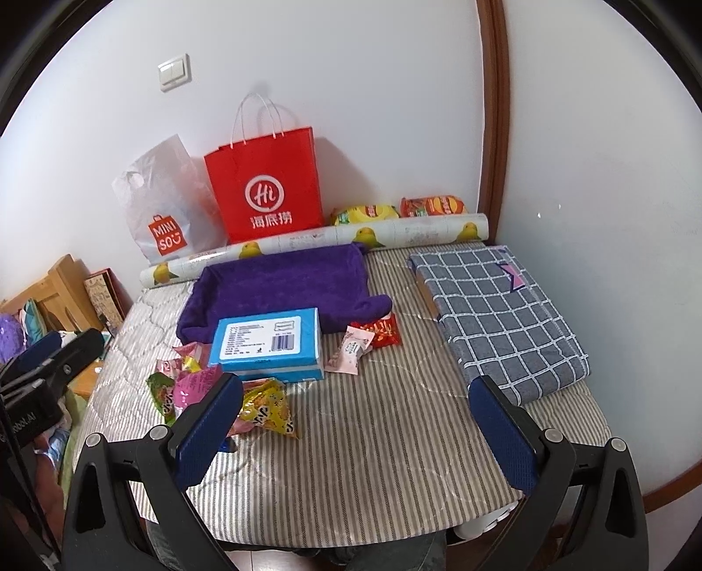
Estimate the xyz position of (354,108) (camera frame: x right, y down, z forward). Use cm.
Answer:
(-0.5, -44.8, 52.3)

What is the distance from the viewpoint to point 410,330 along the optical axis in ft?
1.375

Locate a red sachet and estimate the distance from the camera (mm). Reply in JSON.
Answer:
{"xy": [381, 332], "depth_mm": 391}

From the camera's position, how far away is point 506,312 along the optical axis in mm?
397

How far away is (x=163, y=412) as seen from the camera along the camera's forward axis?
290 mm

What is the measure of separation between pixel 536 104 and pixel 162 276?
3.171ft

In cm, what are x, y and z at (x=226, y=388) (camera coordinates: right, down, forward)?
(-5.3, 3.6, 9.7)

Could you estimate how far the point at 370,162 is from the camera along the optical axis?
2.033 ft

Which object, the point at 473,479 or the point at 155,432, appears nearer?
the point at 155,432

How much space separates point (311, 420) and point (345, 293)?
0.239m

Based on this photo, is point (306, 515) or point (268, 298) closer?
point (306, 515)

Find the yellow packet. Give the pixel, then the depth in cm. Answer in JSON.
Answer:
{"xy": [267, 408], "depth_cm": 26.7}

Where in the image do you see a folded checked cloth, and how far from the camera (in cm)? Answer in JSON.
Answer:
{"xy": [496, 316], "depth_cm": 39.1}

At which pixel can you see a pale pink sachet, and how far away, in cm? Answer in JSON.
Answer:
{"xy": [351, 349], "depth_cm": 37.0}

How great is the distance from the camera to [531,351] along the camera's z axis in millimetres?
337

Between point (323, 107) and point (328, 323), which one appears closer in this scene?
point (328, 323)

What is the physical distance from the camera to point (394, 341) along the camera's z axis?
394mm

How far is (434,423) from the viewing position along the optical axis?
0.988ft

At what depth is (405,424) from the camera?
0.303 meters

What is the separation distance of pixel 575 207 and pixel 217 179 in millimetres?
736

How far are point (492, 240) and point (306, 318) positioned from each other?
635 mm
